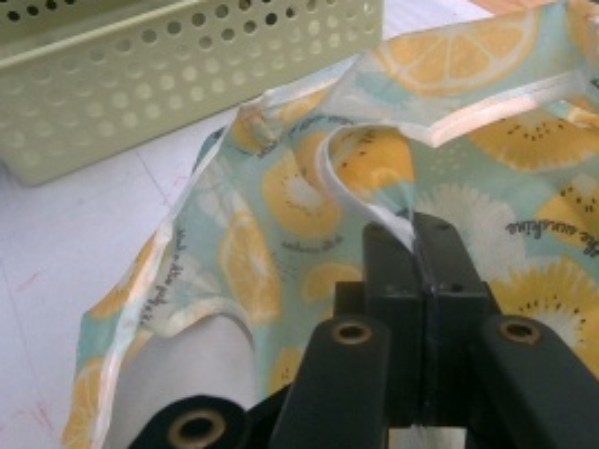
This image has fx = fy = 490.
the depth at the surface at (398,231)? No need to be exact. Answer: approx. 12 centimetres
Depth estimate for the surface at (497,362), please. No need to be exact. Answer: approx. 6 centimetres
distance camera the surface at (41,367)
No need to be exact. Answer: approx. 24 centimetres
